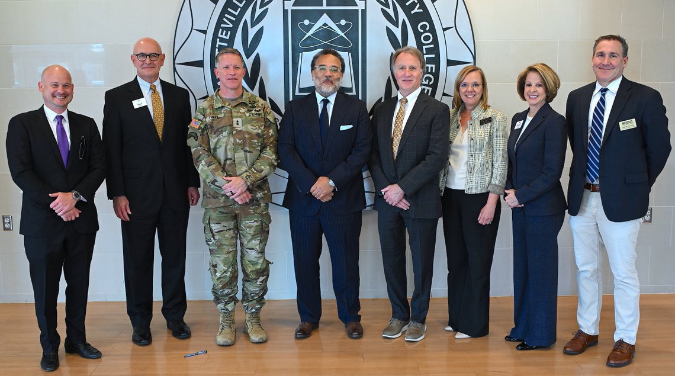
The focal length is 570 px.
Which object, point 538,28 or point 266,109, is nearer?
point 266,109

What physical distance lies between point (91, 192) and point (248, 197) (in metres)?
0.91

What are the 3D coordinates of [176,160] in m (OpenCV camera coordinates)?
(-1.04, -0.18, 3.65)

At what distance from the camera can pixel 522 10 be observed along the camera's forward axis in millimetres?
4314

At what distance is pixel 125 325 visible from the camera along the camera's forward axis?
398cm

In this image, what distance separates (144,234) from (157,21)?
169 centimetres

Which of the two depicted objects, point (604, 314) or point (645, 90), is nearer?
point (645, 90)

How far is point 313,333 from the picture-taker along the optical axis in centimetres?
379

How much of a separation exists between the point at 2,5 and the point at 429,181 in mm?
3452

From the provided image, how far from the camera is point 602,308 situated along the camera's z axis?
4262 mm

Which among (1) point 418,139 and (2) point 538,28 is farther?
(2) point 538,28

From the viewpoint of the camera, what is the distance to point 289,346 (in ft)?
11.7

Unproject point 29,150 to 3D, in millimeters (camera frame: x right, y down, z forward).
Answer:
(-1723, -212, 3172)

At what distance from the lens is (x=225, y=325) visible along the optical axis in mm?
3669

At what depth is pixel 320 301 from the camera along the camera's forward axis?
3.84 metres

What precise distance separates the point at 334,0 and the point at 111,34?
67.5 inches

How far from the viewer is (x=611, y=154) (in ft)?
10.5

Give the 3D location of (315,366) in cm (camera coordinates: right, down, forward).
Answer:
(-13, 103, 327)

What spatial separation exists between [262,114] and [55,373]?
6.34 ft

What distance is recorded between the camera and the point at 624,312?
10.9 feet

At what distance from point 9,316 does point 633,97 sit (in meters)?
4.48
